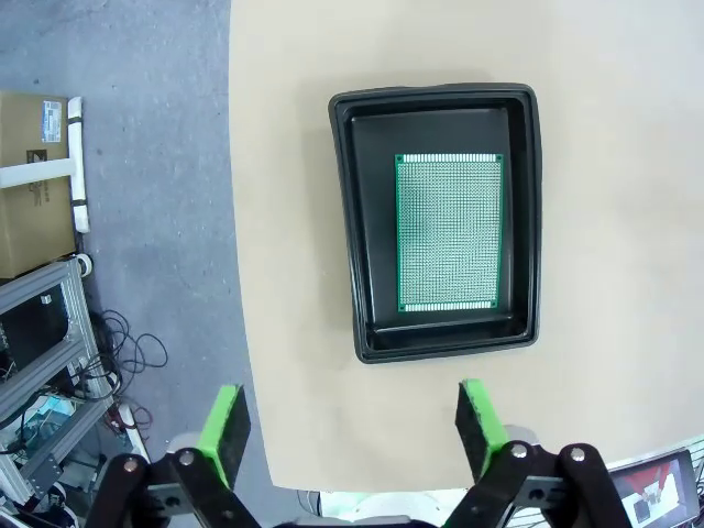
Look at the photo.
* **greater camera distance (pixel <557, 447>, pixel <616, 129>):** Pixel <557, 447>
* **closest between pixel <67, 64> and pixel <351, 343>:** Pixel <351, 343>
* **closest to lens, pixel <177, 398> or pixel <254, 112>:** Pixel <254, 112>
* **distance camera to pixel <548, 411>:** 33.3 cm
